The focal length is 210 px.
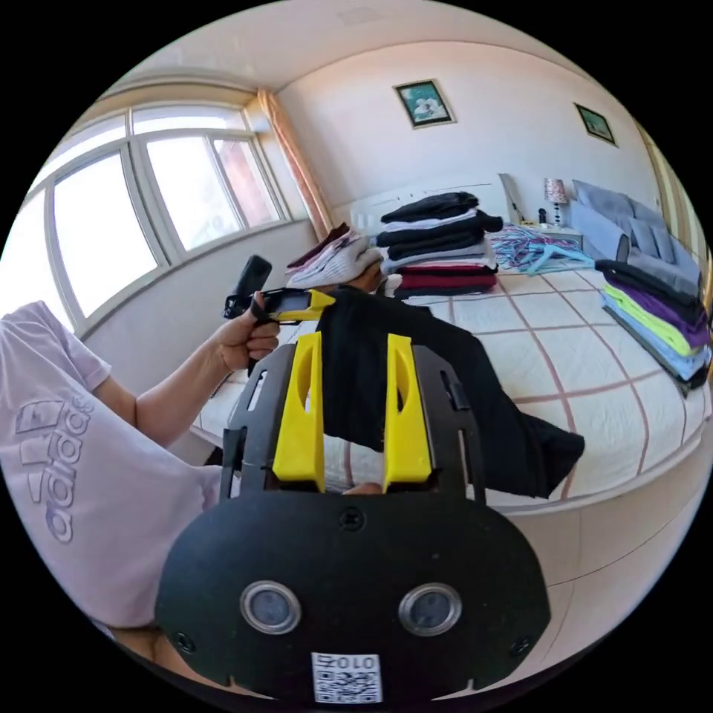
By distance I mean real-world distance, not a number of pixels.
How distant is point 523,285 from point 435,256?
331mm

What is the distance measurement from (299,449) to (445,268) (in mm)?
659

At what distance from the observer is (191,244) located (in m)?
1.028

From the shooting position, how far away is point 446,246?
1.630 feet

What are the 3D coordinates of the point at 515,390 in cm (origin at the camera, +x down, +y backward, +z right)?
(4.4, -29.3, 26.7)

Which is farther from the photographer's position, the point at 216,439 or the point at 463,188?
the point at 463,188

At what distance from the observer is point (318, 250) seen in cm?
70.8

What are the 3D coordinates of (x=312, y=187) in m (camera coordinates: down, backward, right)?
(-1.705, -1.570, -0.435)

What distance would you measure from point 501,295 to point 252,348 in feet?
2.206

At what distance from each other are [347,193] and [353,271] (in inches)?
73.77

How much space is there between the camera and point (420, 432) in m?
0.071

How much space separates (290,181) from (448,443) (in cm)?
252.3

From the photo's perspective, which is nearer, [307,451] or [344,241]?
[307,451]

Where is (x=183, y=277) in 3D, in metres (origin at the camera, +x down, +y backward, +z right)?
(-0.487, -0.872, -0.981)

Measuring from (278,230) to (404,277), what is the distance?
148.6 cm

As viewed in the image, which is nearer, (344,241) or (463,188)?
(344,241)

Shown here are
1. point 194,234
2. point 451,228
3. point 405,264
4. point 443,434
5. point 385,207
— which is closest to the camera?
point 443,434

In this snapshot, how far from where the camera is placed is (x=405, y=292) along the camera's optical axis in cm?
68.1

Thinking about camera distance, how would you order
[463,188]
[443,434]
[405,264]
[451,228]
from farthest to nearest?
[463,188] → [405,264] → [451,228] → [443,434]

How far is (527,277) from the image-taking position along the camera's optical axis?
1.867 feet

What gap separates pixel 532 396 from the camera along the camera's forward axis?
269 millimetres

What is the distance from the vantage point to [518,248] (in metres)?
0.663

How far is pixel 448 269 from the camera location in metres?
0.566
